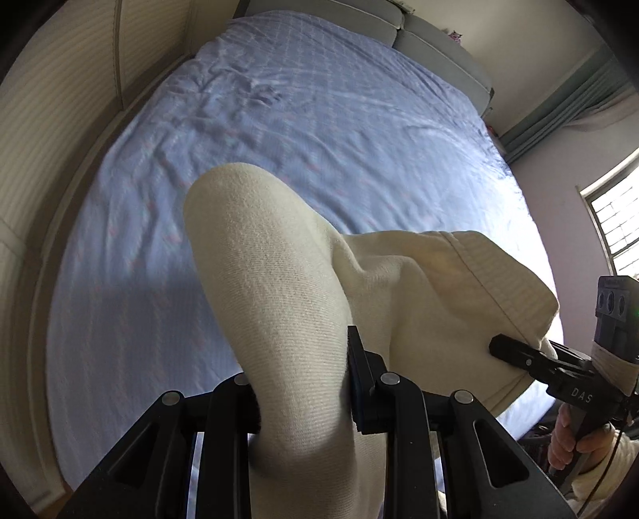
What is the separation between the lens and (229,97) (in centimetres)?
41.1

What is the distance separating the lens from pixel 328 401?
0.243 ft

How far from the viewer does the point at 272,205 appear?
0.384 ft

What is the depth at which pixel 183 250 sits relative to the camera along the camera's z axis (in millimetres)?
288

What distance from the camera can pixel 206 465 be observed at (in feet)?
0.137

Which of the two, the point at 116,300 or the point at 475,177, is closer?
the point at 116,300

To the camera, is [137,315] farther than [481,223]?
No

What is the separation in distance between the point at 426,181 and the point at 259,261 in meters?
0.556

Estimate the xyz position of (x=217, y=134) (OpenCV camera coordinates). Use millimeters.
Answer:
(-175, -245, 362)

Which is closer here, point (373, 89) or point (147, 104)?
point (147, 104)

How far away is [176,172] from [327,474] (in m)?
0.404

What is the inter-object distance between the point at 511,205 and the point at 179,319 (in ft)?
3.954

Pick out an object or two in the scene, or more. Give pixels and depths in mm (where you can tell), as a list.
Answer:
- window (615, 228)
- grey headboard (419, 36)
- cream pants (288, 288): 94 mm
- blue bed (320, 111): 478 mm

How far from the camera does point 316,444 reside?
0.066 meters

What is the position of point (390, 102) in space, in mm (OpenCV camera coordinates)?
(250, -560, 644)

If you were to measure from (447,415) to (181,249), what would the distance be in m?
0.324

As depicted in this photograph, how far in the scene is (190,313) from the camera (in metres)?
0.269

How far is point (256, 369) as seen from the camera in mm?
77
